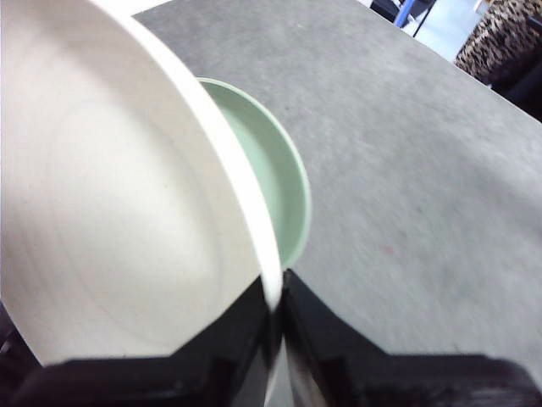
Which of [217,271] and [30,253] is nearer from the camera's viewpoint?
[217,271]

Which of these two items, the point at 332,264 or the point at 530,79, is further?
the point at 530,79

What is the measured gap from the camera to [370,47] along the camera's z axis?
2.360 feet

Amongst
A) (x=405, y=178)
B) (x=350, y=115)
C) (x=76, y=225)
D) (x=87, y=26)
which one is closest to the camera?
(x=87, y=26)

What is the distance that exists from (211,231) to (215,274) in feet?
0.06

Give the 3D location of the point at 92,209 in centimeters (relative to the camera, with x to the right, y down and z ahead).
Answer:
(-8.0, 0.2, 16.7)

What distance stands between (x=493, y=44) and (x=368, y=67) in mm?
964

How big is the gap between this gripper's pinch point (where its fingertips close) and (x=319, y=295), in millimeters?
315

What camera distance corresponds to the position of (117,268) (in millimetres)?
173

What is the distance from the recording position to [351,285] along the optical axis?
44.9cm

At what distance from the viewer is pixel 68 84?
14.8 centimetres

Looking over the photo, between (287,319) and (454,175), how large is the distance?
55.4 centimetres

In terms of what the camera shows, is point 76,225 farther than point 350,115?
No

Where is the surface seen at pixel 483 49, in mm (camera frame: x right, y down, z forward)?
(749, -562, 1406)

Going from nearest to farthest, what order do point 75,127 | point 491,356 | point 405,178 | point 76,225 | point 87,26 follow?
point 87,26 → point 75,127 → point 76,225 → point 491,356 → point 405,178

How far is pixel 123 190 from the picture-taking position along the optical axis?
156 millimetres

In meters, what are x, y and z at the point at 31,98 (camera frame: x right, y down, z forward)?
(-0.100, -0.043, 0.157)

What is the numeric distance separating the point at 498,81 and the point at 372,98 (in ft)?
3.37

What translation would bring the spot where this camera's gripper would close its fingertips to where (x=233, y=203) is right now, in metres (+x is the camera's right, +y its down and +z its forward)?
(-0.015, -0.027, -0.005)

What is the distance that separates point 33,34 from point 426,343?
446mm

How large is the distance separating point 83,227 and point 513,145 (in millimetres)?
704

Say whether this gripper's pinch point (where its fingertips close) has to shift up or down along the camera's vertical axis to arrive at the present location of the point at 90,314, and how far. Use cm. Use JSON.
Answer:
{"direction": "down", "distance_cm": 2.7}

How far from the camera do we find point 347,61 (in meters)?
0.68

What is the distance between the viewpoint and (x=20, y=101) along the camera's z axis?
160 millimetres

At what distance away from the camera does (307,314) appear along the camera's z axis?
9.7cm

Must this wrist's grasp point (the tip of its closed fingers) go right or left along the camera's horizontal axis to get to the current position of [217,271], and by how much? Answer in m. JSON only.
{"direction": "left", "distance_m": 0.023}

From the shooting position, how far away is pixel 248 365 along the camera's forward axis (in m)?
0.08
